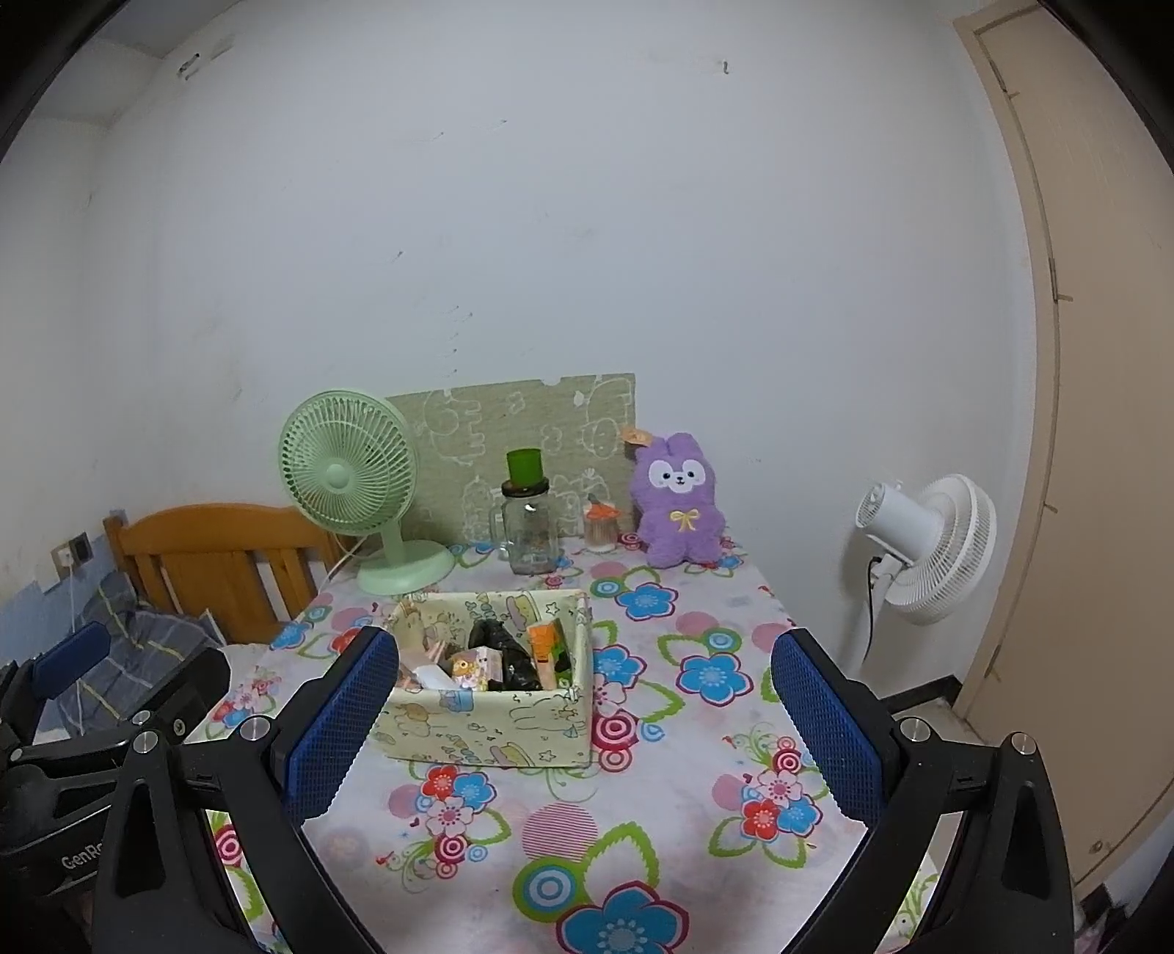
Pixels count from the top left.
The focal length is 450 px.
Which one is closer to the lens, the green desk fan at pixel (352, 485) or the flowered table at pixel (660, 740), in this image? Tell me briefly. The flowered table.
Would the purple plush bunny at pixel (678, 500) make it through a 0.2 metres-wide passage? Yes
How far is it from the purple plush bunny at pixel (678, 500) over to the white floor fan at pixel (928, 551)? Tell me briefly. About 0.471 metres apart.
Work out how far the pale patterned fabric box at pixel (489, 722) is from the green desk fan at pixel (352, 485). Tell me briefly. Looks like 0.381 metres.
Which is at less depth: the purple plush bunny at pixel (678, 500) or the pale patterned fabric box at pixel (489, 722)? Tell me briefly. The closer one is the pale patterned fabric box.
